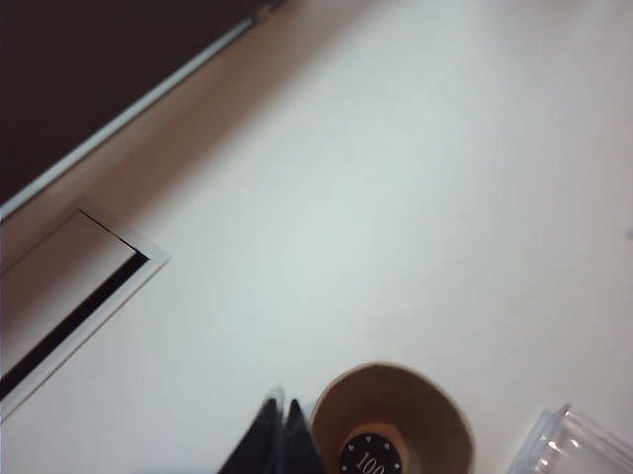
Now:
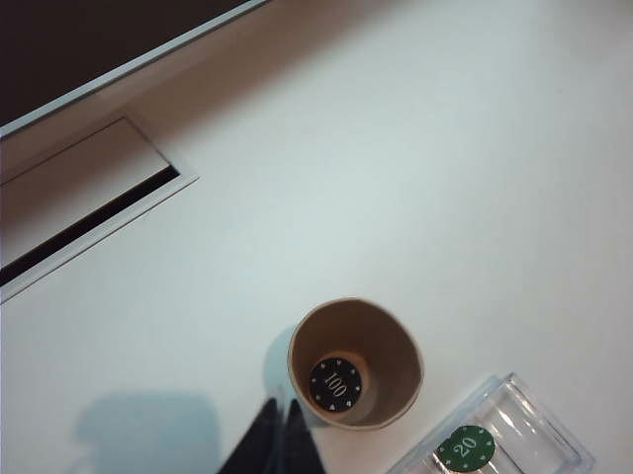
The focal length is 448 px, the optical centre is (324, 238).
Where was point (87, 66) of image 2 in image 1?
[30, 165]
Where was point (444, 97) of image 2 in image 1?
[411, 121]
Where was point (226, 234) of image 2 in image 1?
[211, 314]
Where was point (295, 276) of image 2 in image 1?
[296, 345]
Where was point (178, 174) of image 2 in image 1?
[147, 259]
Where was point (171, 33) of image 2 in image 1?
[116, 114]
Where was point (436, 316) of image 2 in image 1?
[464, 357]
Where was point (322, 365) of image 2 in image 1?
[350, 447]
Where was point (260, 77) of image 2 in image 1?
[218, 140]
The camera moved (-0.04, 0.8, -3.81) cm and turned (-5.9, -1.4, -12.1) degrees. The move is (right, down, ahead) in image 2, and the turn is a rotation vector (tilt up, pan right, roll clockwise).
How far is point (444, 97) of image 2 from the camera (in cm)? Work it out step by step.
In image 1: (411, 121)
Lens distortion: small
Corrected for the turn = (411, 121) rotated by (5.9, 1.4, 12.1) degrees = (454, 93)
Parallax in x = 454 - 444 = 10 px
Pixels from centre = 454 - 324 = 130 px
Depth = (focal length * move right - pixels from centre * move ahead) / parallax = (448 * (-0.04) - 130 * (-3.81)) / 10 = (-17.92 - (-495.3)) / 10 = 477.38 / 10 = 47.7 cm
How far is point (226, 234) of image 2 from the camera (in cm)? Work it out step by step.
In image 1: (211, 314)
Lens distortion: small
Corrected for the turn = (211, 314) rotated by (5.9, 1.4, 12.1) degrees = (215, 243)
Parallax in x = 215 - 226 = -11 px
Pixels from centre = 215 - 324 = -109 px
Depth = (focal length * move right - pixels from centre * move ahead) / parallax = (448 * (-0.04) - (-109) * (-3.81)) / (-11) = (-17.92 - 415.29) / (-11) = -433.21 / (-11) = 39.4 cm
